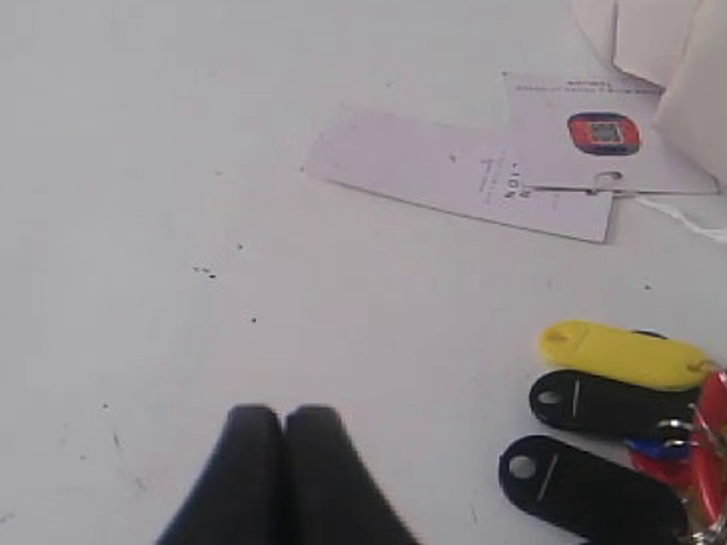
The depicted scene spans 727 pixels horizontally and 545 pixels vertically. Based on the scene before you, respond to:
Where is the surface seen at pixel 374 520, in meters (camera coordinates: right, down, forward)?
(0.001, 0.022, 0.091)

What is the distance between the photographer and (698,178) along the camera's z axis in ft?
1.205

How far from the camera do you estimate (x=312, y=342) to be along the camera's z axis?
1.020 ft

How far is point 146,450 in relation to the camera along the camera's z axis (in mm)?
281

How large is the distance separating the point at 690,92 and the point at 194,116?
184 mm

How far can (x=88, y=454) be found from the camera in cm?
27.9

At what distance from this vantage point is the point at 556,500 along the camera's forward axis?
270mm

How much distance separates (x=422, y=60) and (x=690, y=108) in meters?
0.126

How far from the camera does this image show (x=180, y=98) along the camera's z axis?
15.71 inches

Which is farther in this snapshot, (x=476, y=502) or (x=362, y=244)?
(x=362, y=244)

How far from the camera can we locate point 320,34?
1.421ft

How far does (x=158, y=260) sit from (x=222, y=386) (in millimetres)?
60

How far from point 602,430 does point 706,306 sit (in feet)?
0.224

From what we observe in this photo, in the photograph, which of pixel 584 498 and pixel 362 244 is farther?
pixel 362 244

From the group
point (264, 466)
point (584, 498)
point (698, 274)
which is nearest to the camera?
point (264, 466)

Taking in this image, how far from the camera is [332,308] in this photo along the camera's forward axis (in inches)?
12.63

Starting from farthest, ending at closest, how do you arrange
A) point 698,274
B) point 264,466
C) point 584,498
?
1. point 698,274
2. point 584,498
3. point 264,466

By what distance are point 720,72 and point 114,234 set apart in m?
0.204

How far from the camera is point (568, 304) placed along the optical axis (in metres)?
0.325

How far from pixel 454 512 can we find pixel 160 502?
0.079 meters

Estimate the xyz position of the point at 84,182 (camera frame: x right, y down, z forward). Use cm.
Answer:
(-10.5, -3.4, 36.1)

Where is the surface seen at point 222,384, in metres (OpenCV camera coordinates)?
(-0.043, 0.034, 0.298)
